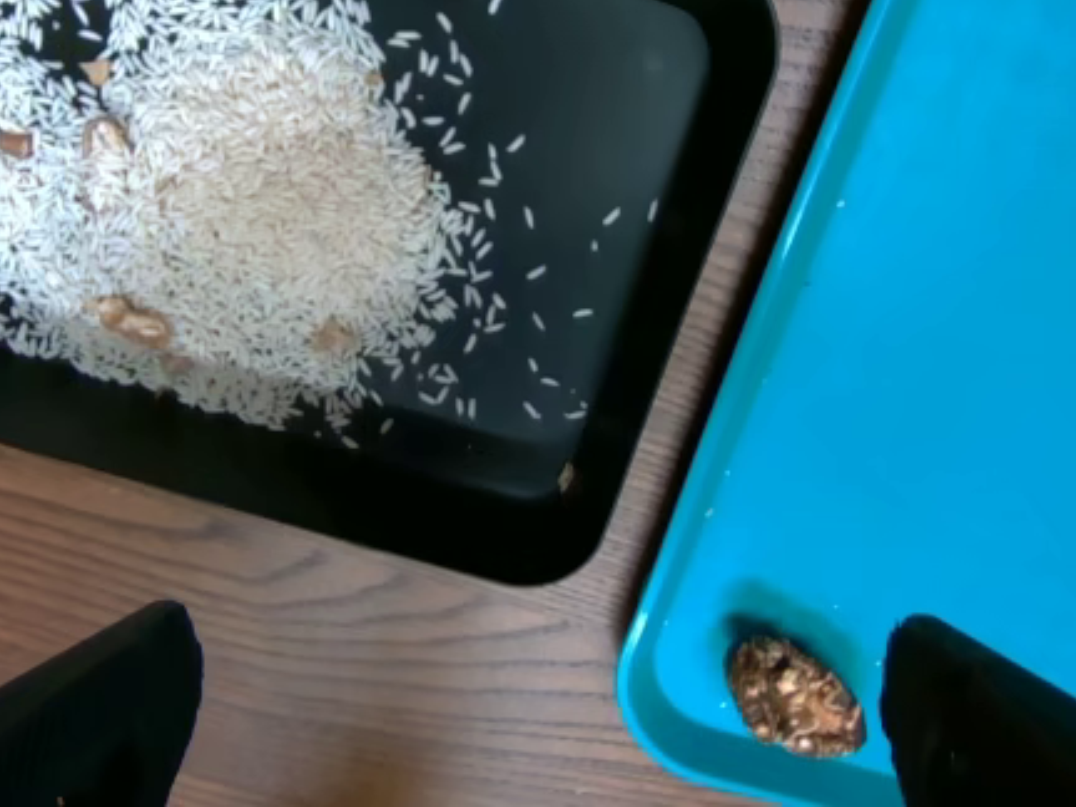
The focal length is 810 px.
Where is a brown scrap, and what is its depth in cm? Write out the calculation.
Location: (800, 708)
Edges: (736, 646), (843, 753)
Apparent size = √((843 − 736)² + (753 − 646)²) = 151 px
Physical size ≈ 5.5 cm
Distance = focal length × physical size / apparent size = 810 × 5.5 / 151 = 29.5 cm
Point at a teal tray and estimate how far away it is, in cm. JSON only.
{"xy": [1022, 444], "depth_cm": 27.2}
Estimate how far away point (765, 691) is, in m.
0.271
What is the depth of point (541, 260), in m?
0.255
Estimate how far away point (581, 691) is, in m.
0.310
